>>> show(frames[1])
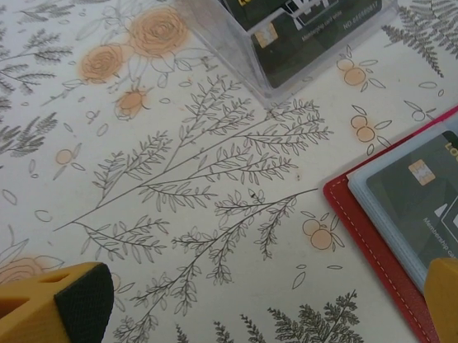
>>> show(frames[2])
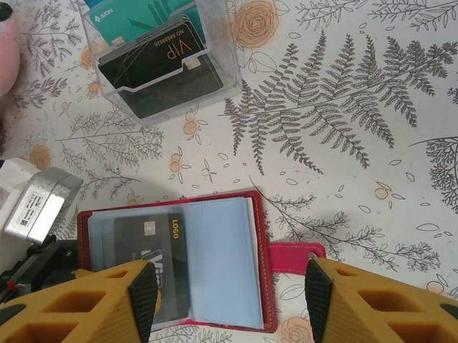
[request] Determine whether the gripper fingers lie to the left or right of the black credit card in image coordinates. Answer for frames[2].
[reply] right
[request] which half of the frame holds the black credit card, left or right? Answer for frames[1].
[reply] right
